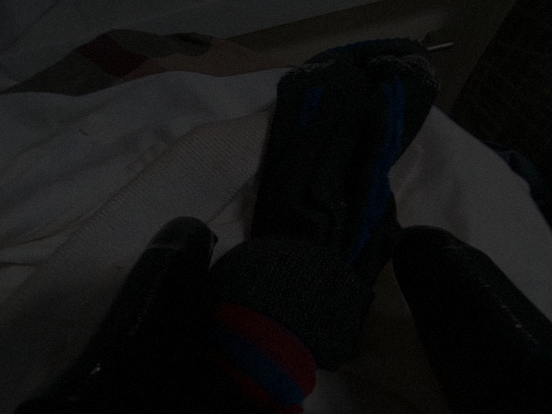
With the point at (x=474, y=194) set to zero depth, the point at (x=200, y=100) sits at 29 millimetres.
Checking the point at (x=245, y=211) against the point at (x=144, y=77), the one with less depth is the point at (x=245, y=211).
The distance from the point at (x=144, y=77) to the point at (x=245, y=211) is 88 millimetres.
